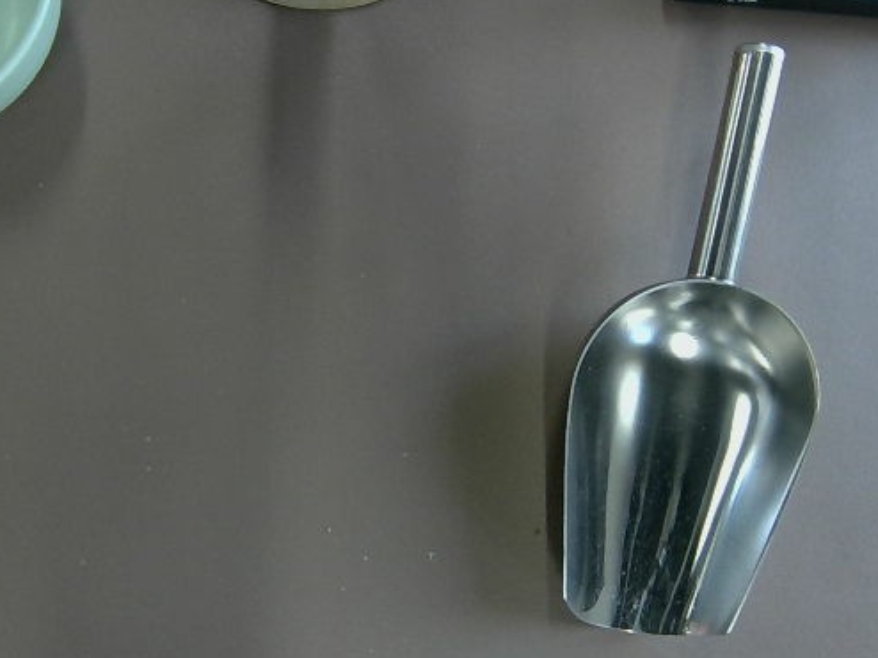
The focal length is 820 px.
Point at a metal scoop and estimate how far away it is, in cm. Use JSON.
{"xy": [694, 395], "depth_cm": 33.5}
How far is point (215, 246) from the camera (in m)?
0.350
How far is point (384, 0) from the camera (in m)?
0.369
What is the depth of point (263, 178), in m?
0.355
